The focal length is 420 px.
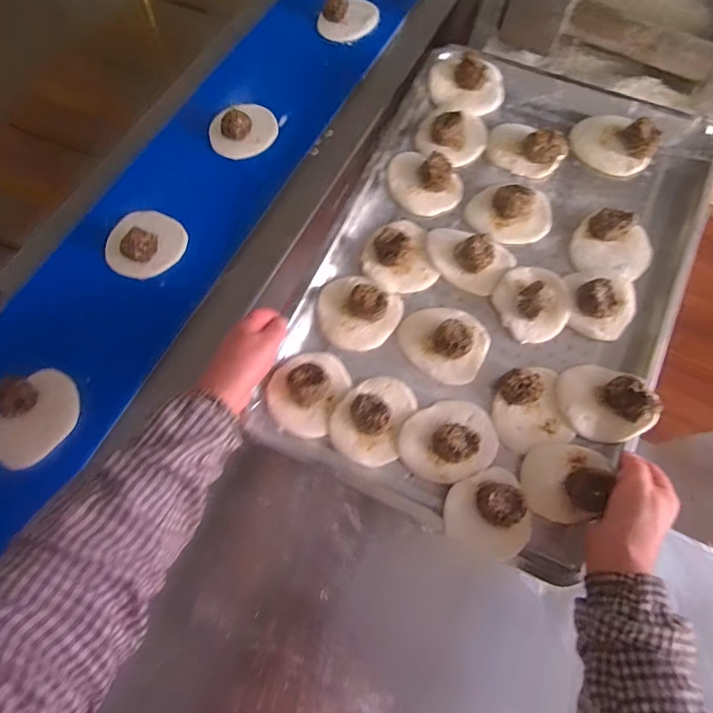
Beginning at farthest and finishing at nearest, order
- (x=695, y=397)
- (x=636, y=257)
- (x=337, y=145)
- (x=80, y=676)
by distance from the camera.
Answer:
(x=695, y=397) → (x=337, y=145) → (x=636, y=257) → (x=80, y=676)

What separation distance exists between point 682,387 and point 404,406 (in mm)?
941

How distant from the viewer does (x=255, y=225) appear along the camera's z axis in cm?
56.1

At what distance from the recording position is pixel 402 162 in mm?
531

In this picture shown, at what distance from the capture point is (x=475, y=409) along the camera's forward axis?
1.483 ft

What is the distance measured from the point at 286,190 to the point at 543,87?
375 millimetres

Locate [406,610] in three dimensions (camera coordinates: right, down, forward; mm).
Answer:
(54, 271, 448)

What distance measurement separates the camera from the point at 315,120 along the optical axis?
2.004 feet

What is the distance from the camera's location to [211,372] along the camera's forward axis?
38.3cm

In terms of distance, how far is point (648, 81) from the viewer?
62.8cm

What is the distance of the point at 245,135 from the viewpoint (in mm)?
573

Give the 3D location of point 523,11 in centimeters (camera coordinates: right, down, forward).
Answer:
(23.9, -49.4, 60.1)

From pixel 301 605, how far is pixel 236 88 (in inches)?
27.17

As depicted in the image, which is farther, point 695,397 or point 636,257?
point 695,397

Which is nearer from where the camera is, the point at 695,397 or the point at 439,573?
the point at 439,573

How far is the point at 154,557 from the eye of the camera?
0.957ft

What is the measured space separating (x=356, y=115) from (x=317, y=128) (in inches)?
2.72

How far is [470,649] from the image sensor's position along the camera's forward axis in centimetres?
43.7

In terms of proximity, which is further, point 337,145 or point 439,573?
point 337,145

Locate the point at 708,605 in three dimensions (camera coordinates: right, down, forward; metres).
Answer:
(0.380, 0.269, 0.453)

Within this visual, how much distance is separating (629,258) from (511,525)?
1.107 feet

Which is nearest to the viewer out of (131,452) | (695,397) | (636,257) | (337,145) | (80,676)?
(80,676)

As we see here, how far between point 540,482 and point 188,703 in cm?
41.4
